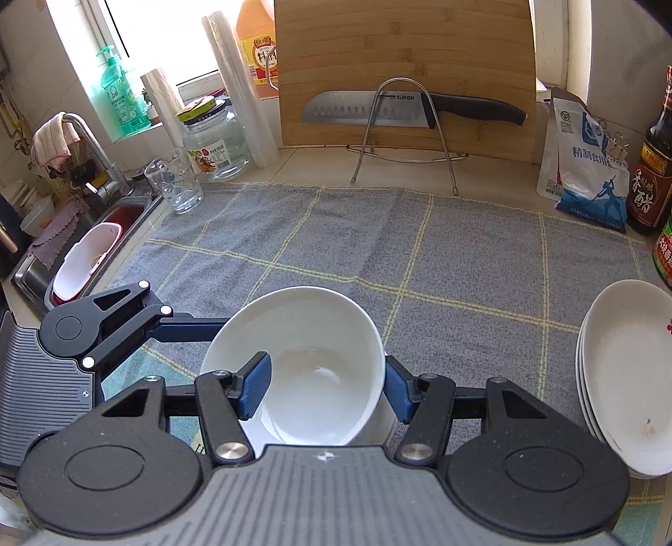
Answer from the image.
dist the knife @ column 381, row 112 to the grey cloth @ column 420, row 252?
0.187 meters
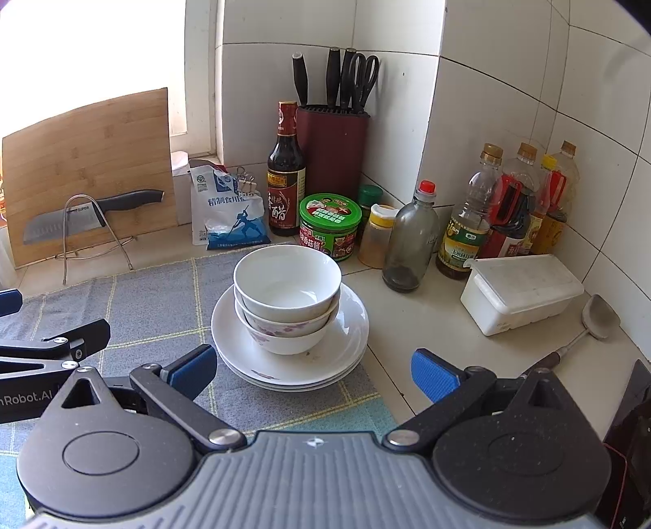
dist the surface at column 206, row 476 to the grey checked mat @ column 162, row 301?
0.419 meters
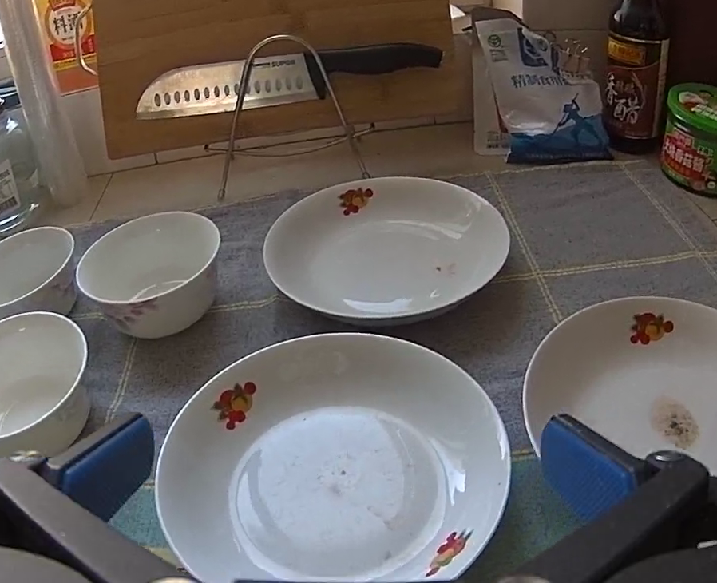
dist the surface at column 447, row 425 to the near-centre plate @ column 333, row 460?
0.065 meters
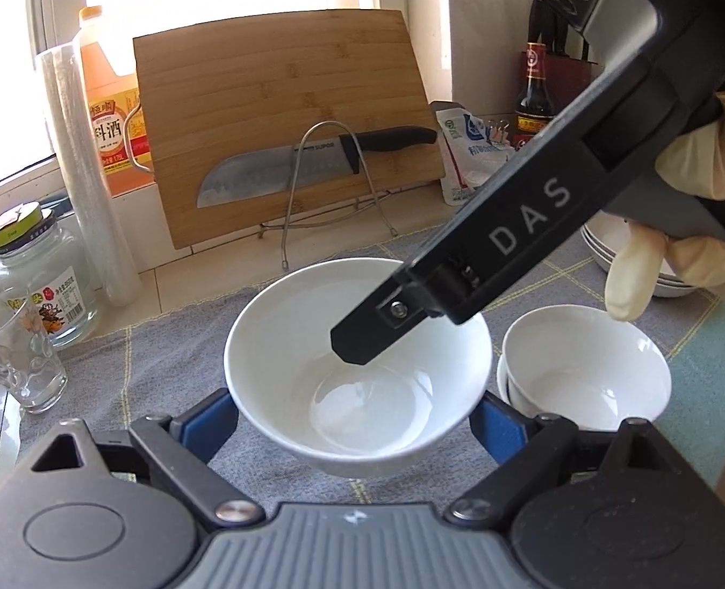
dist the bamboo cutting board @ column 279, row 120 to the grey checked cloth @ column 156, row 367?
0.286 meters
